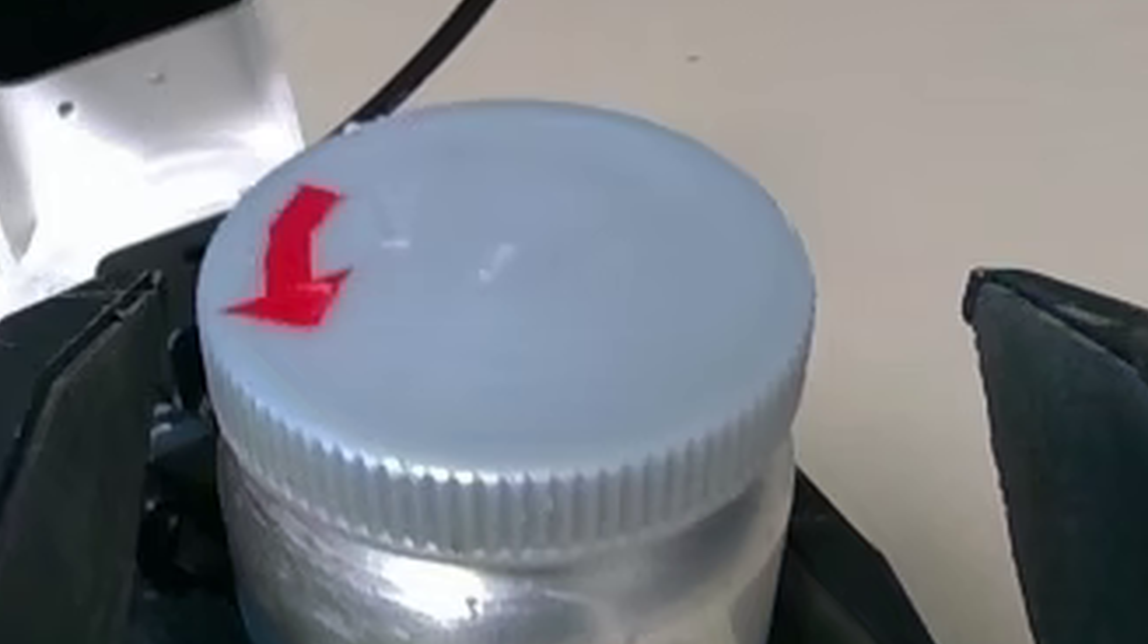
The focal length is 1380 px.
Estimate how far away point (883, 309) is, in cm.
37.9
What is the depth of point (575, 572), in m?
0.112
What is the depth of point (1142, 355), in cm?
9.9
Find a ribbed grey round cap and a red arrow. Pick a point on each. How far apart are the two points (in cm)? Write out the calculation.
Ribbed grey round cap: at (505, 327), depth ≈ 11.8 cm
Red arrow: at (295, 295), depth ≈ 12.3 cm
Gap across the image ≈ 1.9 cm
Depth gap = 12.3 - 11.8 = 0.5 cm
Distance = √(gap across the image² + depth gap²) = √(1.9² + 0.5²) = 2.0 cm
